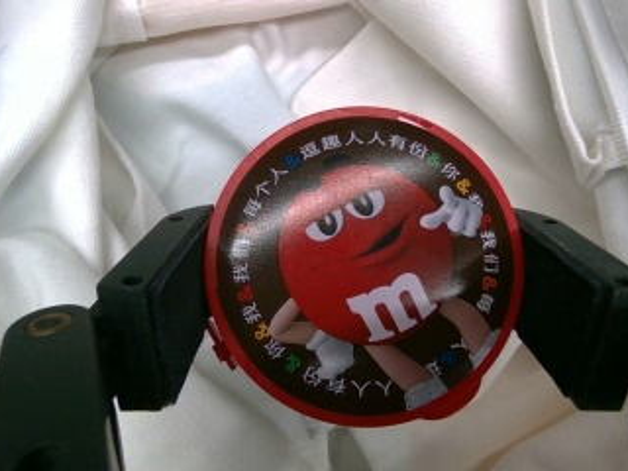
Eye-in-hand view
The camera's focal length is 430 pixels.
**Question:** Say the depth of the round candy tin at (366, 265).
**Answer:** Looks like 0.08 m.

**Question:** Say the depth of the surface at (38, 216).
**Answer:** Looks like 0.15 m.

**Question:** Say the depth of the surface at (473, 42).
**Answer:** Looks like 0.16 m.

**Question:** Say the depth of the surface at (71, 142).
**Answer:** Looks like 0.15 m.

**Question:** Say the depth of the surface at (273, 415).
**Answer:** Looks like 0.13 m.

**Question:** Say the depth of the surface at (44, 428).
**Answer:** Looks like 0.05 m.

